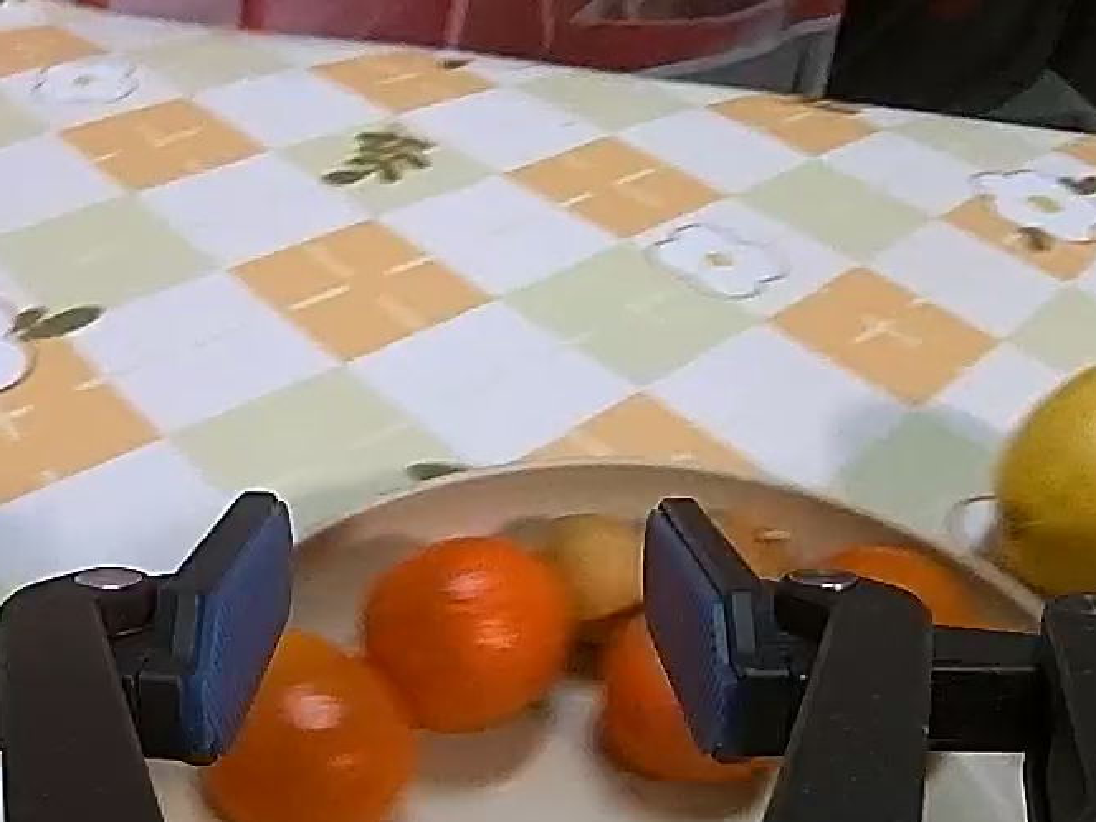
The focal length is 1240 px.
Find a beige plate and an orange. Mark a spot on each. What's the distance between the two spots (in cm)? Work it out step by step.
Beige plate: at (508, 796), depth ~ 21.2 cm
Orange: at (471, 626), depth ~ 21.0 cm
Gap across the image ~ 3.6 cm
Depth gap = 21.2 - 21.0 = 0.2 cm
Straight-line distance = sqrt(gap across the image**2 + depth gap**2) = sqrt(3.6**2 + 0.2**2) = 3.6 cm
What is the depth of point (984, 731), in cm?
9.5
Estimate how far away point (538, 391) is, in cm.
32.7
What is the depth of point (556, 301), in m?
0.364
